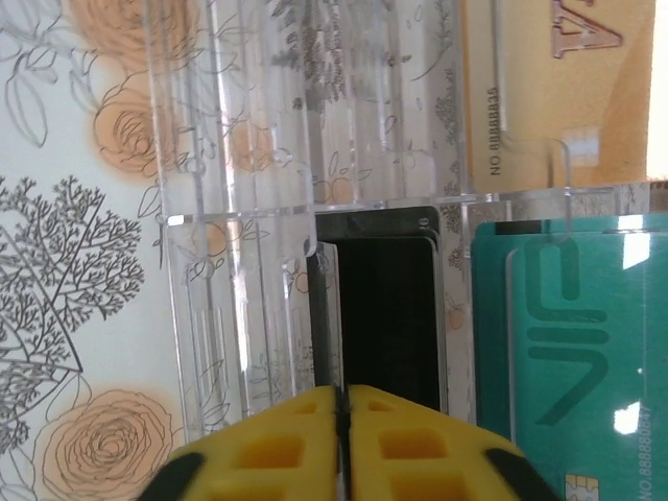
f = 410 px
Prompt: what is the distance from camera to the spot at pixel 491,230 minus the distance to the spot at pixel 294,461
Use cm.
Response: 4.7

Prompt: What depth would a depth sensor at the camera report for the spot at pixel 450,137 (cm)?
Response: 21.0

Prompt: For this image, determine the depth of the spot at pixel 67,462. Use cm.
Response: 12.9

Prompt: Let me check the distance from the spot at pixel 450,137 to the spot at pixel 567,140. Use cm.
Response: 10.8

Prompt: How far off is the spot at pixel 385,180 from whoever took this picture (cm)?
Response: 19.0

